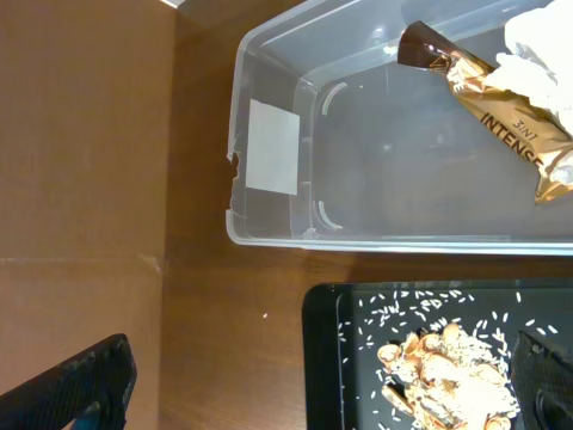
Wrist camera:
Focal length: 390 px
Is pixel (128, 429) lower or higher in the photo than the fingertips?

lower

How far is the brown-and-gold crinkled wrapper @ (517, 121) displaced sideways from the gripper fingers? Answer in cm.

12.9 cm to the right

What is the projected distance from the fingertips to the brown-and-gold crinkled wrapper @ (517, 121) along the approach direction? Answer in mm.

190 mm

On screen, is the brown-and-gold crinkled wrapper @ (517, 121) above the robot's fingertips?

yes

